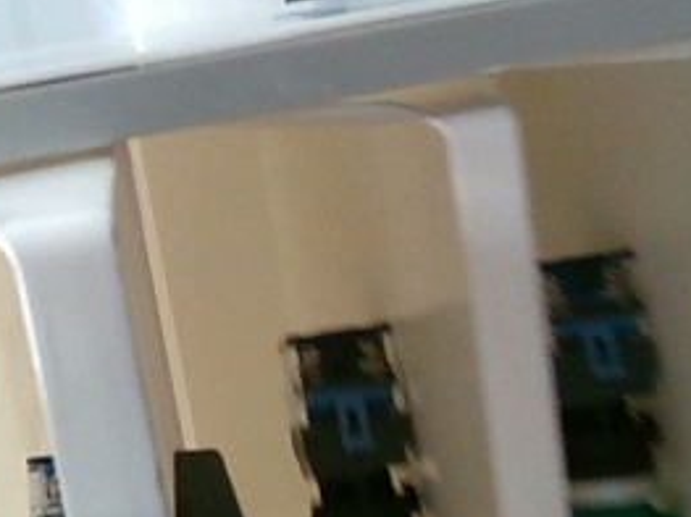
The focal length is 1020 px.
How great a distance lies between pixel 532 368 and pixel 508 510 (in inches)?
1.08

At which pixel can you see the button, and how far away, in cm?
(350,436), 28.5 cm

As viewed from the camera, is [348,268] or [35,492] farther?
[348,268]

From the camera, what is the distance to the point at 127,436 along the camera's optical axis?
0.422 ft

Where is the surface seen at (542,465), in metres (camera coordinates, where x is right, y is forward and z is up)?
(0.034, 0.190, -0.036)

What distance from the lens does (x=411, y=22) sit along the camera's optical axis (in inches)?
6.15

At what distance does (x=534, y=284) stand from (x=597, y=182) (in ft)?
0.392

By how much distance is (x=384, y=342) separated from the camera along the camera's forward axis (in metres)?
0.291

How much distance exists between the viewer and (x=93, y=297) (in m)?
0.126

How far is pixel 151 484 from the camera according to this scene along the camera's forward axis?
13.0cm

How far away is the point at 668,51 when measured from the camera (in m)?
0.182

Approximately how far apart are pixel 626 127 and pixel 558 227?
4.7cm

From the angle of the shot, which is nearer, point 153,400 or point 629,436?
point 153,400

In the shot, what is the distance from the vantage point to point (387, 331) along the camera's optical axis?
0.959ft

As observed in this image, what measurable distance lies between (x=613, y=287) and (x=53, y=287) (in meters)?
0.196

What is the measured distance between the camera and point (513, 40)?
0.161 m

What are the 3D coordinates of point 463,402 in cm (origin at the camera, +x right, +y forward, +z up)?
(2.3, 21.2, -2.8)
